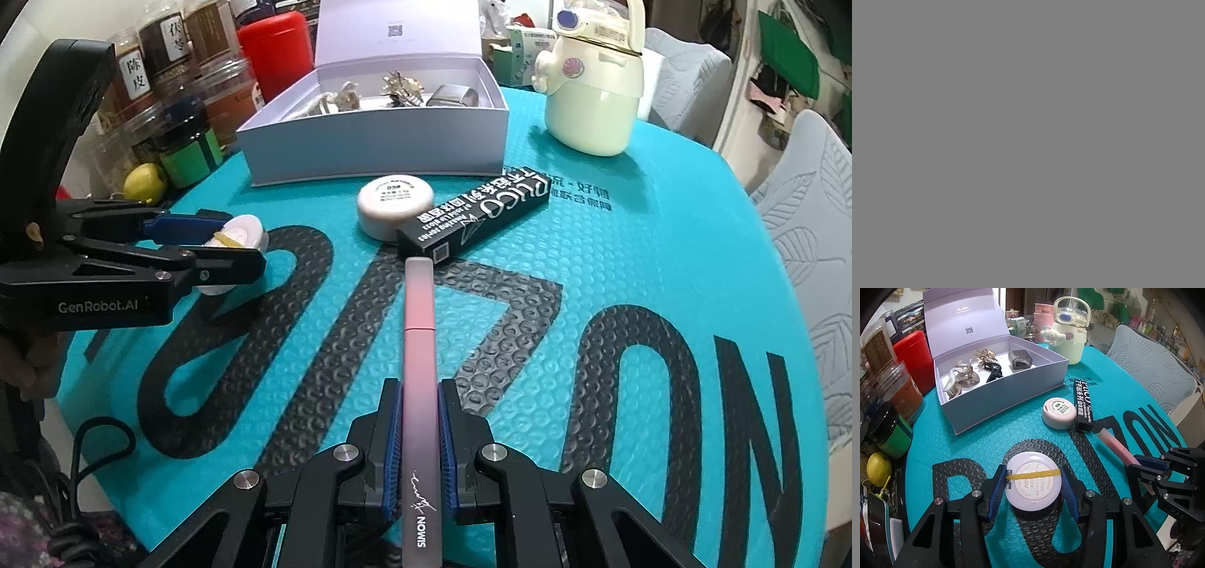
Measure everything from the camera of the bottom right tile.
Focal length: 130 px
Operator: is the small pink round compact @ x=1059, y=413 thinner than 1 inch across
Write 1 for yes and 0 for no.
Robot: 0
